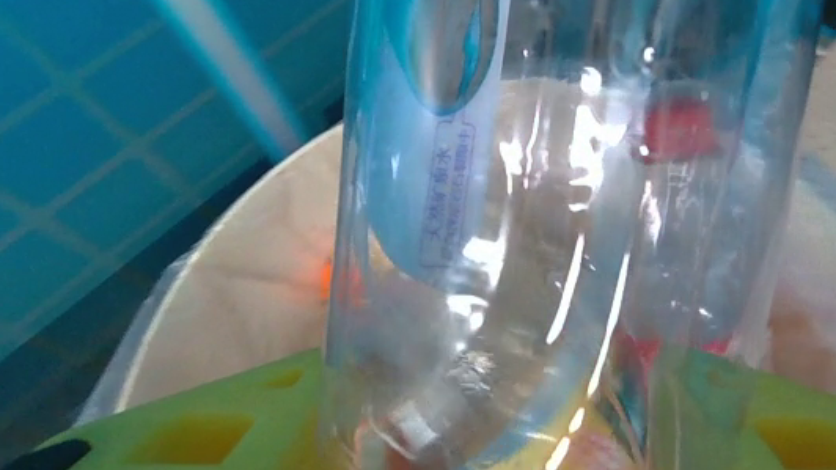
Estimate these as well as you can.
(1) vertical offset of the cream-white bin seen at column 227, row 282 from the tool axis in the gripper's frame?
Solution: 8.1cm down
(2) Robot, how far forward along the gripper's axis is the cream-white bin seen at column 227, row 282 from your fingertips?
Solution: 12.2cm
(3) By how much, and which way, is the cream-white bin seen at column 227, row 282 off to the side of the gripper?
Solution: 10.8cm left
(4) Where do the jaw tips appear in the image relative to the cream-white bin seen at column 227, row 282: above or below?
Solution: below
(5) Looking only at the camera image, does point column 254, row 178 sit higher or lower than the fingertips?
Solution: higher
